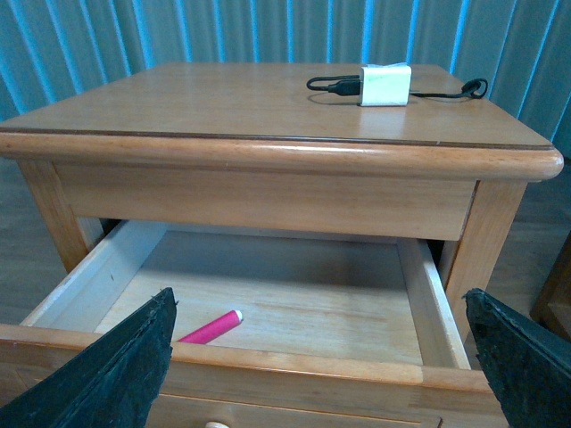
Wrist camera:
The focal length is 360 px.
[request] Tell me whether the spot at pixel (302,193) is closer to the camera than the spot at pixel (122,307). Return a boolean.
[reply] true
[request] Quick one: depth of the spot at pixel (201,168)?
[reply] approx. 304 mm
[request] Estimate the distance from the camera to the spot at pixel (487,306).
[reply] approx. 91 mm
[request] At what distance from the camera does the spot at pixel (337,168) appear?
[reply] approx. 279 mm
[request] How distant is the spot at pixel (487,306) from the spot at pixel (384,180)?
[reply] approx. 207 mm
[request] Tell me the distance from the viewpoint to the spot at pixel (463,161).
[reply] approx. 264 mm
[request] From this vantage point, how far off is the spot at pixel (384,180)?
[reply] approx. 289 mm
